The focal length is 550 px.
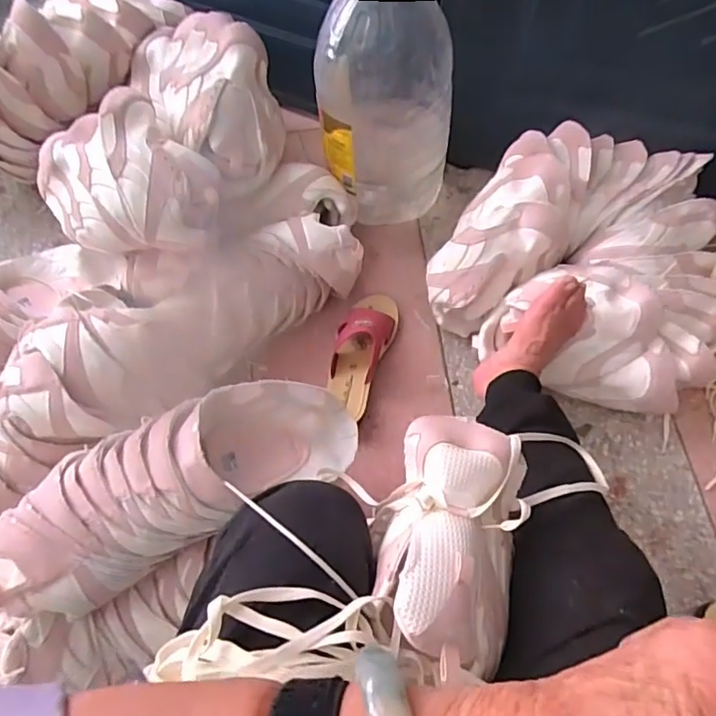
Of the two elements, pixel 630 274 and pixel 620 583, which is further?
pixel 630 274

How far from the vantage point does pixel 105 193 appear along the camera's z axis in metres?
0.750

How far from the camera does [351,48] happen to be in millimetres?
742

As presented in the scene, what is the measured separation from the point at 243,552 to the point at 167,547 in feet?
0.702

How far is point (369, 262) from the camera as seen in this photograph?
0.961m

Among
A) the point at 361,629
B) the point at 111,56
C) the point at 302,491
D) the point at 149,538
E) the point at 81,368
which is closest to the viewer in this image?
the point at 361,629

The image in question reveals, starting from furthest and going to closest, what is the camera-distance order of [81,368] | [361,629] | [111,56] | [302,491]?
[111,56]
[81,368]
[302,491]
[361,629]

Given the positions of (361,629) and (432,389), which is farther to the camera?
(432,389)

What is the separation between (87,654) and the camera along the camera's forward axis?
0.585 meters

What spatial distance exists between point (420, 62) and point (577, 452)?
53.2cm

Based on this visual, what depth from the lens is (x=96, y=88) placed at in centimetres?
91.1

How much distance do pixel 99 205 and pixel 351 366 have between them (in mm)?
420

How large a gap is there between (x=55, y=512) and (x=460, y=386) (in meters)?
0.559

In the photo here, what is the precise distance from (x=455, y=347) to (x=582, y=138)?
36.8 cm

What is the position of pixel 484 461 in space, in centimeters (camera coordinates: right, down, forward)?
(10.4, 8.5, 45.3)

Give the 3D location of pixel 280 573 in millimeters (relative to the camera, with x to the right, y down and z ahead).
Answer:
(-57, 158, 402)

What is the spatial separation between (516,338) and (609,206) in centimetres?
26.3

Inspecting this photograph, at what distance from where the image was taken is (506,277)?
31.12 inches

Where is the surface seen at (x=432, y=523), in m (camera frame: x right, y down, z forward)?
(0.057, 0.127, 0.421)

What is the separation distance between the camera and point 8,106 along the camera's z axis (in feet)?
2.835

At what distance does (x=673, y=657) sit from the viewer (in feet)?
0.464

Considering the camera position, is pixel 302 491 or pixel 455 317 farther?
pixel 455 317

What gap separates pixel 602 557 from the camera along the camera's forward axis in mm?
446
